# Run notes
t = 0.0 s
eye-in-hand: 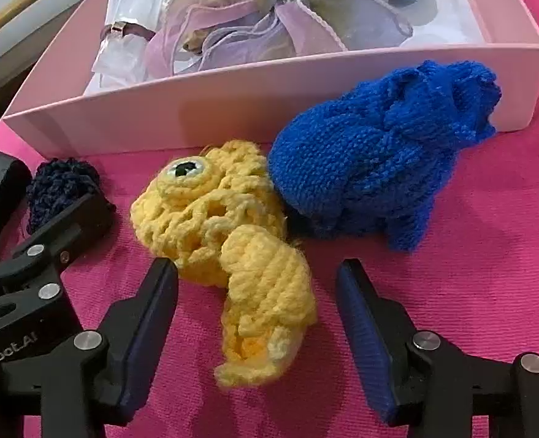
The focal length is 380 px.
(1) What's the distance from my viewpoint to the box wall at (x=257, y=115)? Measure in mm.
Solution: 155 mm
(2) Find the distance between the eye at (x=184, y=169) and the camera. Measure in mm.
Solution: 132 mm
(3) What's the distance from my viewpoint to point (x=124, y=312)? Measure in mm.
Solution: 90 mm
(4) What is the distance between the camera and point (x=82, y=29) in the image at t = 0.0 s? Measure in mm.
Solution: 244 mm
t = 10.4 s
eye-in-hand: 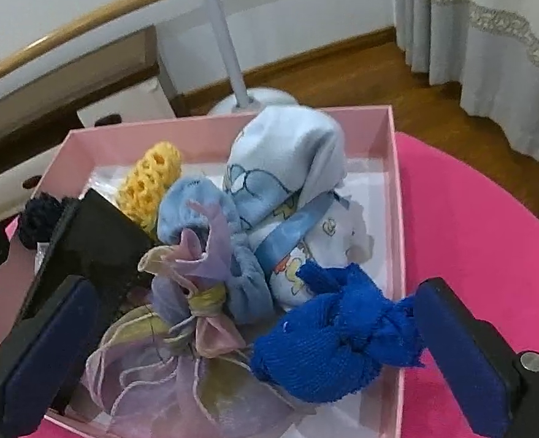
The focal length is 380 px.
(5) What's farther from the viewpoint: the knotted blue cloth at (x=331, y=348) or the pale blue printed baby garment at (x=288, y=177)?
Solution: the pale blue printed baby garment
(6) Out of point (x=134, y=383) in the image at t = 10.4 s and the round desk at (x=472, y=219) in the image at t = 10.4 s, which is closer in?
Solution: point (x=134, y=383) in the image at t = 10.4 s
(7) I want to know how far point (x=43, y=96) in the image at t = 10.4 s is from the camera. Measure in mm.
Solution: 1117 mm
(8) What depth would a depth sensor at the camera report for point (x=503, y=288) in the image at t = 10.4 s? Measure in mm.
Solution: 202 mm
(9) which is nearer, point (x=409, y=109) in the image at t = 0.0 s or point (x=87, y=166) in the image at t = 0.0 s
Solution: point (x=409, y=109) in the image at t = 0.0 s
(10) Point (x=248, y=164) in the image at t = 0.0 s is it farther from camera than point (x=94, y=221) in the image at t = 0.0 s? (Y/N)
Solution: N
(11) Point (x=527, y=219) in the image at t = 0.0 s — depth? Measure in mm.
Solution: 119 mm
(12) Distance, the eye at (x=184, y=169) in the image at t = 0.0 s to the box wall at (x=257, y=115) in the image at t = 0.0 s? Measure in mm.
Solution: 43 mm
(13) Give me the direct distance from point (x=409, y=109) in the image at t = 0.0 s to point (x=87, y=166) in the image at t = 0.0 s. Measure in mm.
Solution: 164 mm
